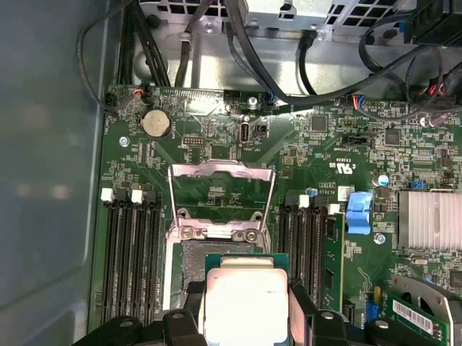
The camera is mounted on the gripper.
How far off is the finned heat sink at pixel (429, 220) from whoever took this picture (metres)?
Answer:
0.203 m
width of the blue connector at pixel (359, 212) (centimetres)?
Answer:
1.8 cm
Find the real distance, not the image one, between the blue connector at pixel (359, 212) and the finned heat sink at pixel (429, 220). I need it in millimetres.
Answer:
49 mm
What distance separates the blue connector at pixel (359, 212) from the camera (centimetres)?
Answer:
21.1 cm
